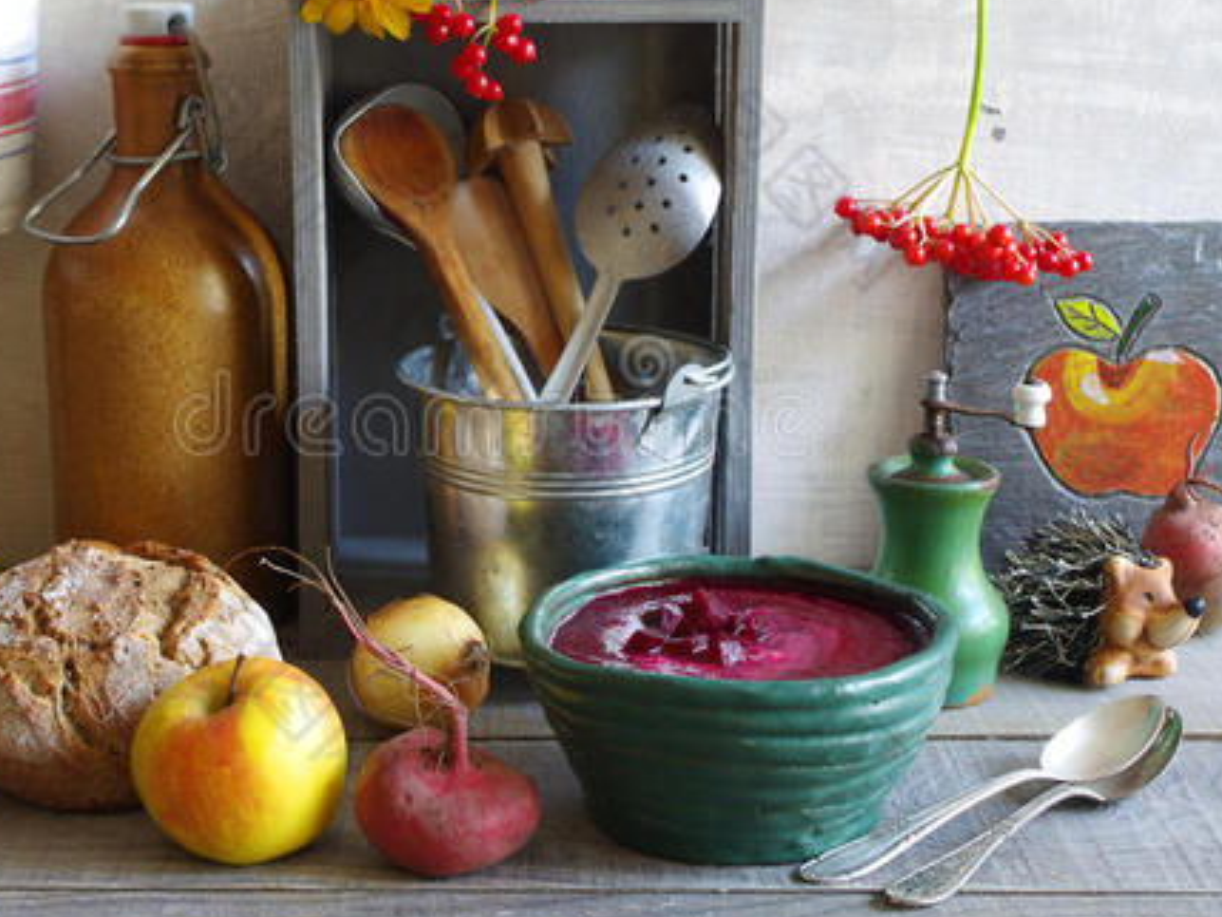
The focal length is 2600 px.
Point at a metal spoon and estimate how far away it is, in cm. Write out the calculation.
Pixel: (1055, 764)
Opposite edges: (801, 878), (1166, 707)
Size in the image = sqrt((1166 - 801)**2 + (878 - 707)**2) = 403 px
True size ~ 17.2 cm
Depth = focal length * true size / size in the image = 2600 * 17.2 / 403 = 111.0 cm
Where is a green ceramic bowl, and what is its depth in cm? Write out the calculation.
Pixel: (736, 727)
Opposite edges: (554, 727), (930, 721)
Size in the image = sqrt((930 - 554)**2 + (727 - 721)**2) = 376 px
True size ~ 14.7 cm
Depth = focal length * true size / size in the image = 2600 * 14.7 / 376 = 101.6 cm
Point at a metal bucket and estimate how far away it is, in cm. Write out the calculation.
Pixel: (565, 474)
Opposite edges: (431, 545), (730, 374)
Size in the image = sqrt((730 - 431)**2 + (545 - 374)**2) = 344 px
True size ~ 15.5 cm
Depth = focal length * true size / size in the image = 2600 * 15.5 / 344 = 117.2 cm
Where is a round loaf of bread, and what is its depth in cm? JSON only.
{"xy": [81, 664], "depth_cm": 107.9}
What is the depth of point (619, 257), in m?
1.20
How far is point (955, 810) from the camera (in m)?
1.06
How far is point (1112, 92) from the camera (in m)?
1.30
